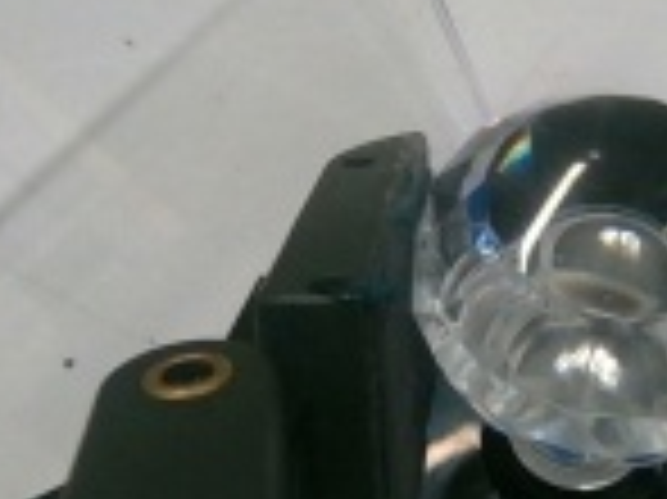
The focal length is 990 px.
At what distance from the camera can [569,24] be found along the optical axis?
0.665 ft

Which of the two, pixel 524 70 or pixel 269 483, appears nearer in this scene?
pixel 269 483

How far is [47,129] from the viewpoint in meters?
0.203

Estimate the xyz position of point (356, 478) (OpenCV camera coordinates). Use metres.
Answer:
(0.002, 0.020, 0.085)

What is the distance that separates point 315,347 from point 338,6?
0.144 m

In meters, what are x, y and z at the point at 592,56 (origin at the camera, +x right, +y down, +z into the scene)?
(0.053, -0.040, 0.197)

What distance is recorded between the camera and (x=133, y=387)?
8.0cm

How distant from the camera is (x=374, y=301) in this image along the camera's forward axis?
0.267 feet

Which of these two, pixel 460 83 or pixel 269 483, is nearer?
pixel 269 483

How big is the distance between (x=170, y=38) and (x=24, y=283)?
60mm

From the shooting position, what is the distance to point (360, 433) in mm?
84

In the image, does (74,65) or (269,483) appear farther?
(74,65)

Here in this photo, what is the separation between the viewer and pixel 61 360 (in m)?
0.174

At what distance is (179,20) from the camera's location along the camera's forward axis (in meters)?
0.216

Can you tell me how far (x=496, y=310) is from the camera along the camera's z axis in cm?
8.5

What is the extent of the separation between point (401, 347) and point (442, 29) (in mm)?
132

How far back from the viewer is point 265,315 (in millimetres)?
81

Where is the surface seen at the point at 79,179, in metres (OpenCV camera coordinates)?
(-0.045, -0.013, 0.196)

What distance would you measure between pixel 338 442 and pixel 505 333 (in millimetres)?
17

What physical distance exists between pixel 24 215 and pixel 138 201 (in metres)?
0.020
